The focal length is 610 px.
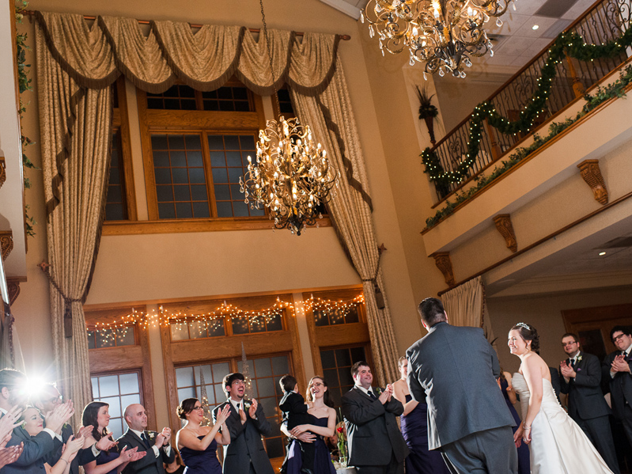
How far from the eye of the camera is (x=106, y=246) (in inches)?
349

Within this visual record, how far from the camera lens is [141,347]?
28.8 feet

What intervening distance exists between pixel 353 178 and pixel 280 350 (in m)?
3.04

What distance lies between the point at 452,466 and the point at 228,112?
311 inches

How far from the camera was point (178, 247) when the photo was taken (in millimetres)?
9125

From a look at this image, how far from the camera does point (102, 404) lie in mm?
4423

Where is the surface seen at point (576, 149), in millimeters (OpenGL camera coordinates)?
(2826, 945, -6555)

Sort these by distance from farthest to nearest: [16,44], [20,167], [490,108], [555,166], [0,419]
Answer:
[490,108] → [555,166] → [20,167] → [16,44] → [0,419]

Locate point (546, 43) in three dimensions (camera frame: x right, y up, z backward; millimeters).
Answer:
(4286, 3608, -11254)

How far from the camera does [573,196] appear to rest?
22.8 feet

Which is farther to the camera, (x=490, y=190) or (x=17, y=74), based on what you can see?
(x=490, y=190)

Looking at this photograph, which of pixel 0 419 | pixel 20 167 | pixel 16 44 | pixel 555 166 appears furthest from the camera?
pixel 555 166

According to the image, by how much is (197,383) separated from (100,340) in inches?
59.4

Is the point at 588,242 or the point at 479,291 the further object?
the point at 479,291

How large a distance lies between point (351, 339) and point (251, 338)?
63.6 inches

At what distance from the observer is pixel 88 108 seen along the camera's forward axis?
30.0 feet

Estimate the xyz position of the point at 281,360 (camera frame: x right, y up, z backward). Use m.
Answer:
(-0.54, -1.91, -9.46)

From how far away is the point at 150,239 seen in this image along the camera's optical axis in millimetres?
9049

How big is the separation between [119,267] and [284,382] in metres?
4.42

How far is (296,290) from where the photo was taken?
31.0ft

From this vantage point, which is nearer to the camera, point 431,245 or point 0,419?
point 0,419

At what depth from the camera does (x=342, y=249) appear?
9.84 metres

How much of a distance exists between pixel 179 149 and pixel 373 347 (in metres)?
4.45
